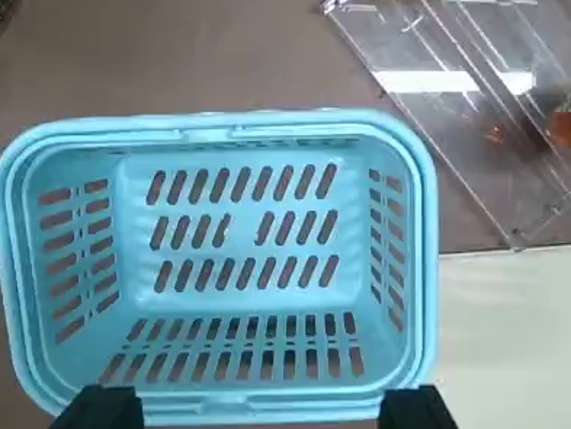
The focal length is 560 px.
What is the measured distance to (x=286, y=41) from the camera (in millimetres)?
555

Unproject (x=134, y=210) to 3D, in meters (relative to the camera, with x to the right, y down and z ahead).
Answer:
(-0.155, -0.004, 0.583)

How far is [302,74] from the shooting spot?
22.05 inches

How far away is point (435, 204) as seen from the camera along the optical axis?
397 millimetres

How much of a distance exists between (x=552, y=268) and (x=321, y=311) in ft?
0.807

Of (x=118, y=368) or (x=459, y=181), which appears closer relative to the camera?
(x=118, y=368)

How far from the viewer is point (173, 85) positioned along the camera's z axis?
0.567 meters

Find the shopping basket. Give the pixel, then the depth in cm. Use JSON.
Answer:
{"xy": [214, 266], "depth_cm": 59.2}

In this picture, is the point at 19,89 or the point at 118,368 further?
the point at 19,89

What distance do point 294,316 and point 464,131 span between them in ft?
0.831

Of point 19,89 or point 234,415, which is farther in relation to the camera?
point 19,89

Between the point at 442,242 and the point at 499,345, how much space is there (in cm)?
13.0

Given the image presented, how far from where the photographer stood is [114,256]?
22.51 inches

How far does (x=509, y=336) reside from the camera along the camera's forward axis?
593 millimetres

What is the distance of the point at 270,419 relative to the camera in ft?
1.401

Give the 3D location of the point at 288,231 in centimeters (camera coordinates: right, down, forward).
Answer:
(0.3, 1.8, 58.4)

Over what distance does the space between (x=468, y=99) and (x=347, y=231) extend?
179mm

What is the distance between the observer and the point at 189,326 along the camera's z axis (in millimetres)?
562
